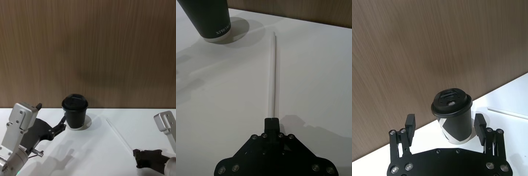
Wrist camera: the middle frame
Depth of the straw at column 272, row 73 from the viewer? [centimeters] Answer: Somewhere near 22.9 cm.
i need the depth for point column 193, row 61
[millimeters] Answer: Close to 259 mm.
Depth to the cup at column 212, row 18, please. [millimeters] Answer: 240 mm.
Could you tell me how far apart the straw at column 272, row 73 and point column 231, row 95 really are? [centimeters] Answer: Estimated: 7.2 cm.
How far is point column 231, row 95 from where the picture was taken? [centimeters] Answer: Maybe 21.3 cm.
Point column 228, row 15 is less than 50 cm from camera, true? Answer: Yes.
